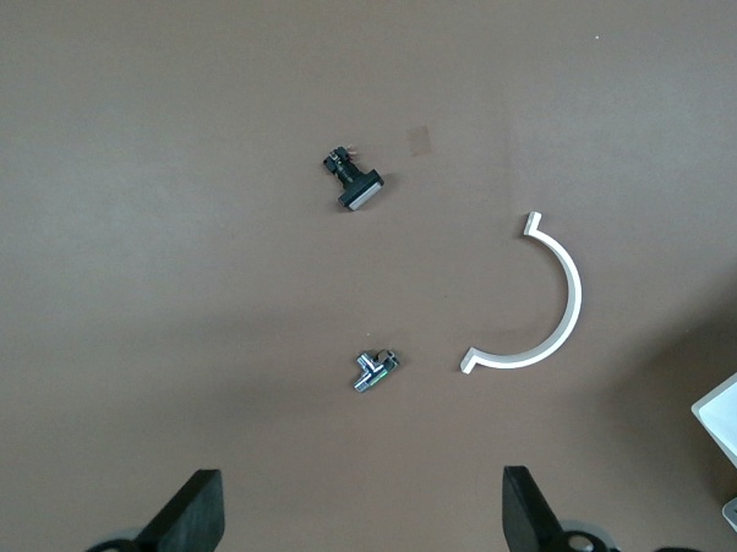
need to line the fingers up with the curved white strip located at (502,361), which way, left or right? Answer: right
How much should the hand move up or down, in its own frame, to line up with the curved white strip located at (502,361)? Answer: 4.2 centimeters down
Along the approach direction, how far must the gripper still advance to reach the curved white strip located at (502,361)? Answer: 37.3 centimeters
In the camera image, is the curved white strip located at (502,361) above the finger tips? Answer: yes
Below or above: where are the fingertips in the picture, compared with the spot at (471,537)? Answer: above
